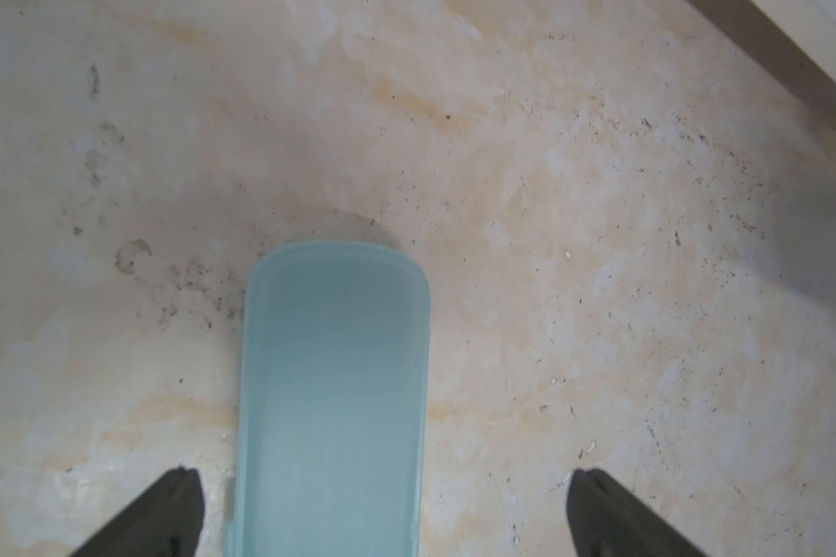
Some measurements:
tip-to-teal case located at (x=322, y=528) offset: left by 21 mm / down by 79 mm / forward by 36 mm
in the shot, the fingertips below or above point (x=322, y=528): above
